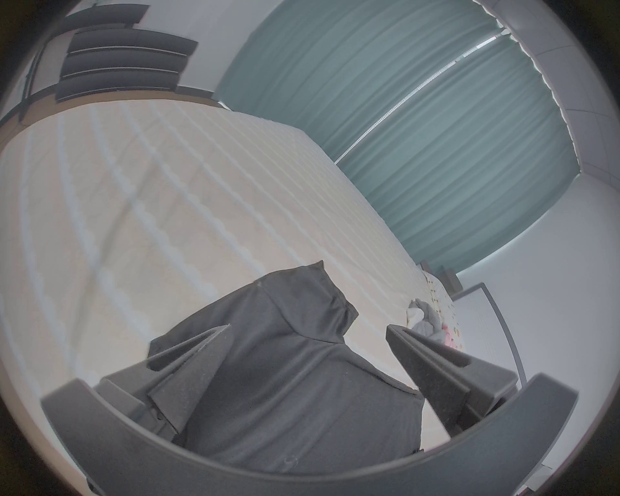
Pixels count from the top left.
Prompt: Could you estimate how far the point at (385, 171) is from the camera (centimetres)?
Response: About 125.5cm.

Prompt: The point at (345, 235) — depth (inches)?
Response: About 20.2in.

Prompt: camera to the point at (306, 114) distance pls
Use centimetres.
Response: About 124.3cm.

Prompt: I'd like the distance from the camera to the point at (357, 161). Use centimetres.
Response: About 129.9cm.

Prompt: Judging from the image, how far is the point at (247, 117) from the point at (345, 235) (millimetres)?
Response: About 606mm.

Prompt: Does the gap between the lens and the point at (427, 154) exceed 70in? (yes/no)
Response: No.

